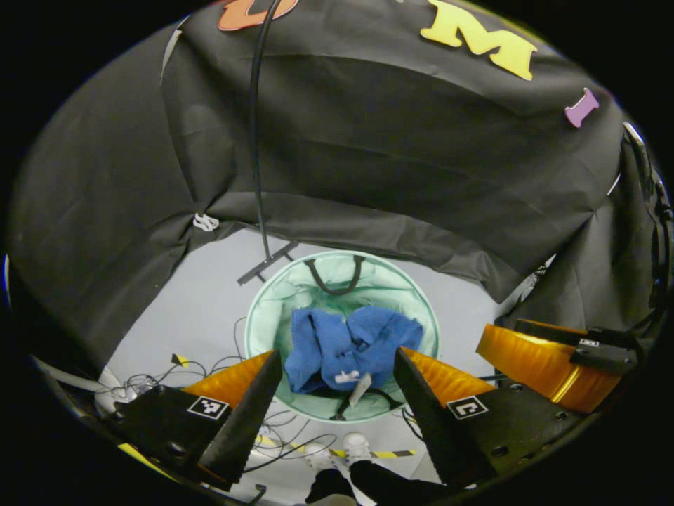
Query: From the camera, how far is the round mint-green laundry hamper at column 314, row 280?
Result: approx. 44.6cm
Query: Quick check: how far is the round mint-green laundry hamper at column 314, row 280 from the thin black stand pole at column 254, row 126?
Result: approx. 40.1cm
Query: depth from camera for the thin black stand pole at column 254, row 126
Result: approx. 39.0cm
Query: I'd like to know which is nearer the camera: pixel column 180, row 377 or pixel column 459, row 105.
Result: pixel column 459, row 105
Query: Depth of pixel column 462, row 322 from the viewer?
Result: approx. 73.8cm
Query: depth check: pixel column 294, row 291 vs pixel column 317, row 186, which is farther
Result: pixel column 317, row 186
